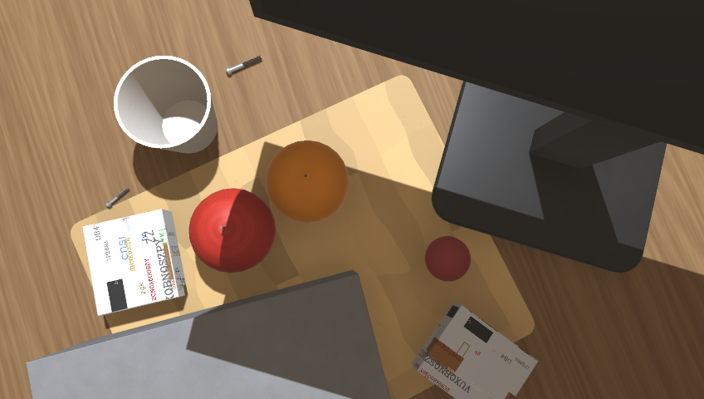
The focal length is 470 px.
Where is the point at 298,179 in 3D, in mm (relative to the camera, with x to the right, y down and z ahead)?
(-46, -17, 398)

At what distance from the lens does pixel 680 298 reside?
1.555 feet

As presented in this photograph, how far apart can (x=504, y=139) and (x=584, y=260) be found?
14.3 centimetres

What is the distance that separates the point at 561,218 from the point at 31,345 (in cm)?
52.4

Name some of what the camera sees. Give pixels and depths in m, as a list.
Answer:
- ball (447, 258): 0.424 m
- cup (166, 105): 0.460 m
- bolt (242, 65): 0.474 m
- box (472, 358): 0.427 m

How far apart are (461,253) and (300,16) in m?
0.246

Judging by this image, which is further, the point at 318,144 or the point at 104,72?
the point at 104,72

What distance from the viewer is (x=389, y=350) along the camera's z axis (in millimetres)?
454

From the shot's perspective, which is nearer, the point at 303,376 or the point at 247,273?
the point at 303,376

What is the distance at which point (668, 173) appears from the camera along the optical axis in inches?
19.24

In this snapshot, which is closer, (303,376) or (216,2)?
(303,376)

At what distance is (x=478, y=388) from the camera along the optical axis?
424 mm

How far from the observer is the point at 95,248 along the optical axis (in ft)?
1.389

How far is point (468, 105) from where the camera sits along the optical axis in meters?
0.476

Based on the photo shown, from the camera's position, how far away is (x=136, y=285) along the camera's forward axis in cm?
42.1

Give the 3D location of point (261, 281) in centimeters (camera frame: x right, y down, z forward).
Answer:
(-8.9, 8.0, 45.6)

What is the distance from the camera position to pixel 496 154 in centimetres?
47.1

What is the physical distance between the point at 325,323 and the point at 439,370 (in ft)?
0.437
